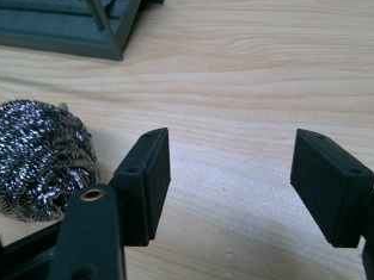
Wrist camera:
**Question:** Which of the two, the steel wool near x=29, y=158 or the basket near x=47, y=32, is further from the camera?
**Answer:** basket

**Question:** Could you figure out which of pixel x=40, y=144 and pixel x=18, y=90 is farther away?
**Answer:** pixel x=18, y=90

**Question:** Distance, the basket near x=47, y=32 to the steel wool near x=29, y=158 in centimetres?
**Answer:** 16.5

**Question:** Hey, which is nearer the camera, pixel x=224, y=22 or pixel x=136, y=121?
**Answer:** pixel x=136, y=121

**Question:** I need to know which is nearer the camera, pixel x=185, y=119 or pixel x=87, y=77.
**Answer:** pixel x=185, y=119

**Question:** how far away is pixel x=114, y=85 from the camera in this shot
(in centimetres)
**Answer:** 20.3

